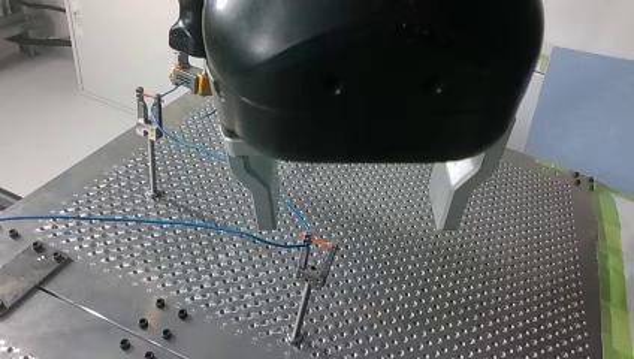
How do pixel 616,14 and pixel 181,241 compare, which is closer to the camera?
pixel 181,241
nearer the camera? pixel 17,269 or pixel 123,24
pixel 17,269
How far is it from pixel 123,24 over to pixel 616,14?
1.624 m
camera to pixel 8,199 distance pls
0.644 m
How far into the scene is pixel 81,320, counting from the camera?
0.497 m
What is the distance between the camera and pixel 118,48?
1.814 m
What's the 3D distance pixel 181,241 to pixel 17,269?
0.186 m
